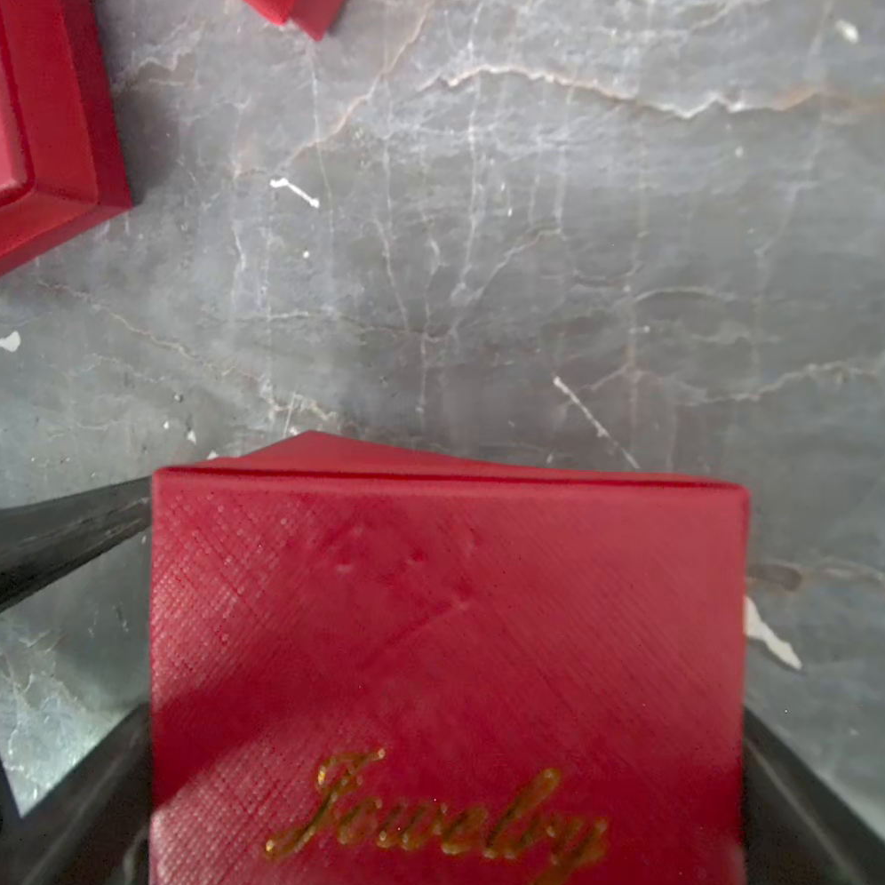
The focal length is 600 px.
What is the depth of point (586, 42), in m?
0.12
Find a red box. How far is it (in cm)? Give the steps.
Location: (447, 662)
Opposite edges: (152, 678), (741, 678)
Span in the image = 741 - 152 = 589 px
True span ≈ 7.8 cm
Depth = focal length × true span / span in the image = 600 × 7.8 / 589 = 7.9 cm
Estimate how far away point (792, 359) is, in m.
0.11
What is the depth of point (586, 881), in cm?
7.6
